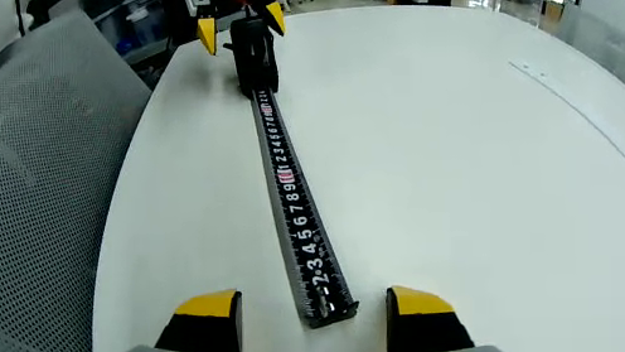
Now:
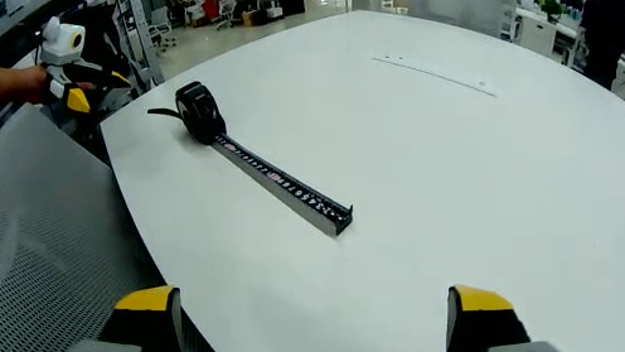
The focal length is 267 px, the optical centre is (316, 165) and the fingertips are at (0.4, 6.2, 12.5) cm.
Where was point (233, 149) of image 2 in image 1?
[268, 114]
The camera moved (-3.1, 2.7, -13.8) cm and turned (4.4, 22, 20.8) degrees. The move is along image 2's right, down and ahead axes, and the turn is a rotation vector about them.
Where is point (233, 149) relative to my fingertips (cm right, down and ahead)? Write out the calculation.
In image 1: (268, 114)
Lens distortion: small
Corrected for the turn = (268, 114) rotated by (-4.4, -22, -20.8) degrees = (137, 172)
Disparity in x = 137 - 233 = -96 px
Pixels from centre = 137 - 316 = -179 px
Depth = (focal length * move right - pixels from centre * move ahead) / disparity = (267 * (-3.1) - (-179) * (-13.8)) / (-96) = (-827.7 - 2470.2) / (-96) = -3297.9 / (-96) = 34.4 cm
Right of the camera ≈ -11.0 cm
Down from the camera ≈ -2.1 cm
Offset = (right, down, depth) - fingertips = (-11.0, -2.1, 34.4) - (0.4, 6.2, 12.5) = (-11.4, -8.3, 21.9) cm
Between the fingers? no
